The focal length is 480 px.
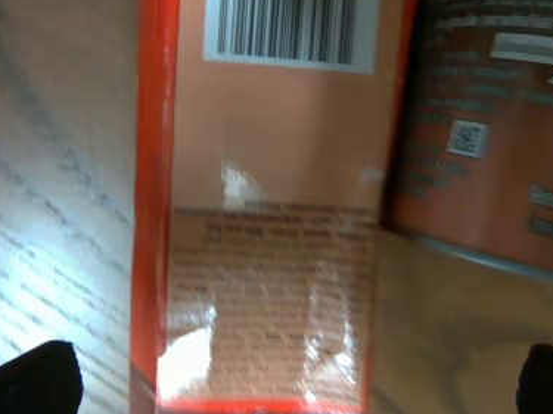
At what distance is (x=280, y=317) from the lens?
12.2cm

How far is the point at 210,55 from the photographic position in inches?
4.26

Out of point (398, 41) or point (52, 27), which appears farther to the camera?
point (52, 27)

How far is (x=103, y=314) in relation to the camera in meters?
0.161

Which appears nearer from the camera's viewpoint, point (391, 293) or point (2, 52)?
point (2, 52)

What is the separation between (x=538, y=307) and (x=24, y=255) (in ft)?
0.624

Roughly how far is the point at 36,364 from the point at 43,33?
0.333 ft

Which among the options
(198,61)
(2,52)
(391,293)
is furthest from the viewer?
(391,293)

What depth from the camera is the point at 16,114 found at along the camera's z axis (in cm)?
14.5

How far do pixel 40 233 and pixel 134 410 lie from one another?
62mm

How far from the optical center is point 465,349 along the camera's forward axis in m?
0.187

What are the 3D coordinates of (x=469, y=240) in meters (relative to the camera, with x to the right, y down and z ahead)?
(0.045, 0.008, 0.111)

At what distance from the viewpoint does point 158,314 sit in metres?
0.119

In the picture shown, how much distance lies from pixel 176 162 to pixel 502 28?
80 mm

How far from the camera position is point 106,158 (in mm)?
152

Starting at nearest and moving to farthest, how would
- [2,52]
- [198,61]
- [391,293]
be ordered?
[198,61] < [2,52] < [391,293]

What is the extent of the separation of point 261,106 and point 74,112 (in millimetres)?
69

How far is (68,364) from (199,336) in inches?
1.31

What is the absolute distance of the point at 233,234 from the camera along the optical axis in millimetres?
116

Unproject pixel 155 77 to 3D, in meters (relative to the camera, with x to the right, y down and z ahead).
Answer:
(-0.029, -0.031, 0.115)

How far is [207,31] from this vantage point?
0.107m

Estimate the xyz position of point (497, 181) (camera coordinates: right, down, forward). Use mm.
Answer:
(51, -6, 107)
